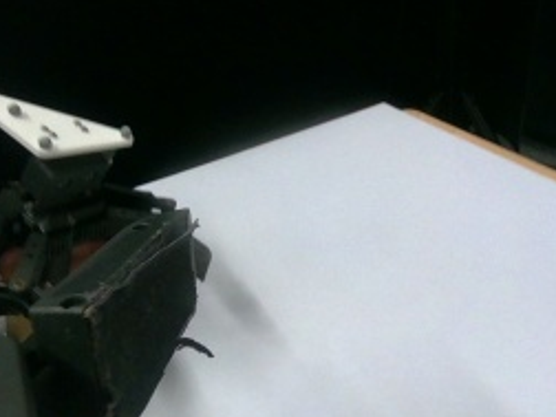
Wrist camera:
Q: Compute the depth of the surface at (x=118, y=204) in camera coordinates. I need it in cm. Round it. Format: JSON
A: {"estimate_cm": 36}
Q: Work out how far the surface at (x=175, y=129) is from the camera's viewpoint. I need it in cm. Round it. Format: JSON
A: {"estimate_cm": 122}
Q: The surface at (x=80, y=14) — depth, in cm? Round it. Format: JSON
A: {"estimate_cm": 103}
Q: Does the surface at (x=479, y=212) or the surface at (x=332, y=411) sit farther from the camera? Format: JSON
A: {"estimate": "surface at (x=479, y=212)"}
Q: Checking: how far is the surface at (x=479, y=212) from the surface at (x=219, y=314), in cm? Round it. Format: JSON
A: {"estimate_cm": 27}
Q: I want to know how far the surface at (x=16, y=122) is from the camera. I need it in cm. Round it. Format: JSON
A: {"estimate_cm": 30}
